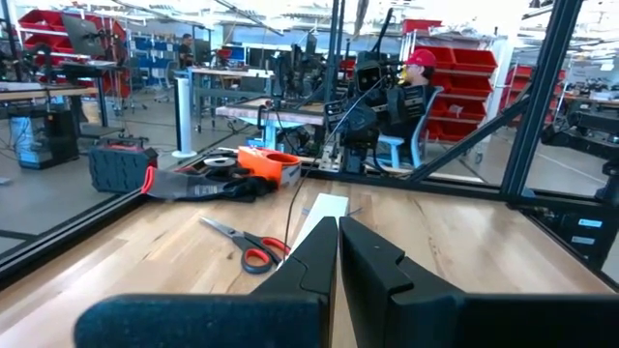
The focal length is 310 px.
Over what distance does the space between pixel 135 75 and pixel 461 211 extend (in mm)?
4952

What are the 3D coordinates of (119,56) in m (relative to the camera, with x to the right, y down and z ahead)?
(-2.408, -1.514, 3.887)

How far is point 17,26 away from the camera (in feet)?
11.33

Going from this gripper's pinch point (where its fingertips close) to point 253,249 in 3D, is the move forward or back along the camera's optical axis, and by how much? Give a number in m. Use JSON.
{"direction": "forward", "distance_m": 0.325}

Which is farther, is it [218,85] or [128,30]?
[128,30]

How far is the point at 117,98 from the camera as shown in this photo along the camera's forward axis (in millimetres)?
4111

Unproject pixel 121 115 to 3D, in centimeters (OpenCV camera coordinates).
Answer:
(-260.7, -84.8, 425.9)

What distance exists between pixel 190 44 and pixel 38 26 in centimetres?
160.4

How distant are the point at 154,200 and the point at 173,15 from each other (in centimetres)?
444.9

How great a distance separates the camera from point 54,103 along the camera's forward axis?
11.205 feet

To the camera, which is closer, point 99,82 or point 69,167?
point 69,167

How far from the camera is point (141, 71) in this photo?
443.6 cm

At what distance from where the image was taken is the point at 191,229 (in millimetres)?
488

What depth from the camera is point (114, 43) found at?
3.81 meters

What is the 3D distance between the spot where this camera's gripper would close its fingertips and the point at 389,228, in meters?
0.46

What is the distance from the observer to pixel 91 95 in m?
3.57

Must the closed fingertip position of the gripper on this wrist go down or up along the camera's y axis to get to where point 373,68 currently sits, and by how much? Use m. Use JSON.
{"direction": "up", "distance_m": 0.214}

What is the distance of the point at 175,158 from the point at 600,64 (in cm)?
489.0

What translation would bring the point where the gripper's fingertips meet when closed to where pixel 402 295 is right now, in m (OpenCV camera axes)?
(0.007, 0.003, -0.052)

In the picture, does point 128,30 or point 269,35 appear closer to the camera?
point 269,35

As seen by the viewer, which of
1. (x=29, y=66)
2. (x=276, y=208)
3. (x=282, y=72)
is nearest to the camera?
(x=276, y=208)

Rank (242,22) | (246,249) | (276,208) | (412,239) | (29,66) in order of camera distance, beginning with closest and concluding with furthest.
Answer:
(246,249)
(412,239)
(276,208)
(29,66)
(242,22)

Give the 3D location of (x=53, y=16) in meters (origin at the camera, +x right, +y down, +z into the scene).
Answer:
(-2.935, -1.826, 3.530)

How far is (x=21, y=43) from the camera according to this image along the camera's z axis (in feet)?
11.39

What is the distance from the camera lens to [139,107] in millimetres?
4793

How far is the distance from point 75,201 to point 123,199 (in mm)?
2699
